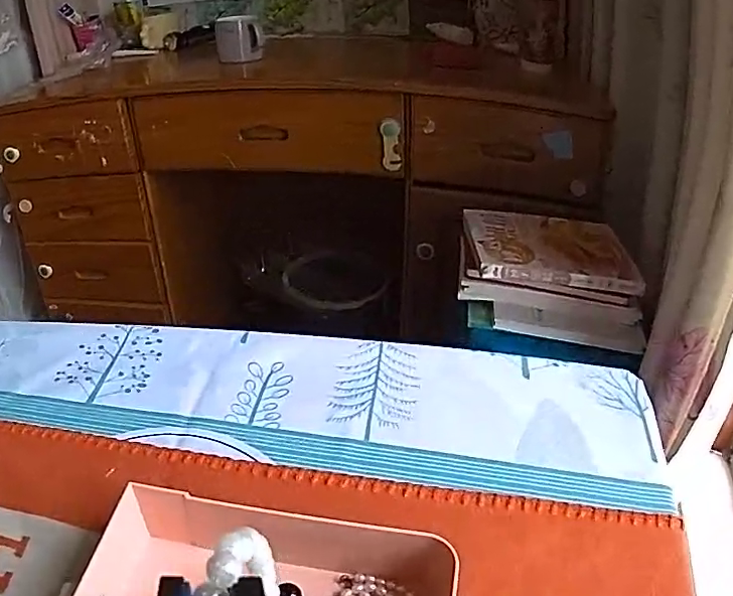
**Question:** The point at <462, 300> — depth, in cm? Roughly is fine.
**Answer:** 86 cm, roughly.

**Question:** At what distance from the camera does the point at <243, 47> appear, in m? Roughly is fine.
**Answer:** Looks like 1.09 m.

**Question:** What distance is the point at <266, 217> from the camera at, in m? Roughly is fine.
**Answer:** That's 1.44 m.

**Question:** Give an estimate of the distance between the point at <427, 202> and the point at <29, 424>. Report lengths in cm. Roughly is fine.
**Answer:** Straight line: 80 cm.

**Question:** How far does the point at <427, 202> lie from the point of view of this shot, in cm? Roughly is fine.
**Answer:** Approximately 107 cm.

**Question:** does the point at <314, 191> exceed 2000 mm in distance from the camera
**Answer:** Nope.

